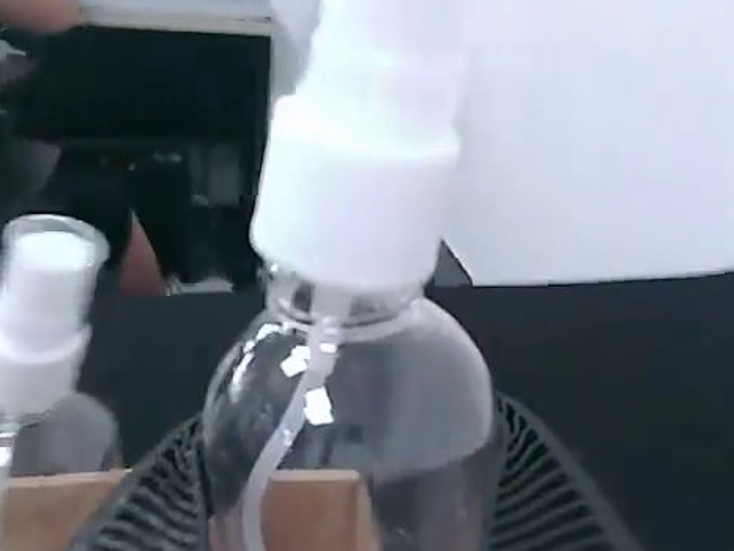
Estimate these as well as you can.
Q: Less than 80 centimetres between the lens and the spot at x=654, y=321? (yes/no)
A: yes
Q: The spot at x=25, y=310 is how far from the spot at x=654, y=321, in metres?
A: 0.332 metres
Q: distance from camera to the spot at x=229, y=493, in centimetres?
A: 10.4 centimetres
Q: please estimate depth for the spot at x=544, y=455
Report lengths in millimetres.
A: 104 millimetres
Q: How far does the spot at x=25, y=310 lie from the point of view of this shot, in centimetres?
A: 15.2 centimetres
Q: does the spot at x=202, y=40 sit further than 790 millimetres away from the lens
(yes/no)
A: yes
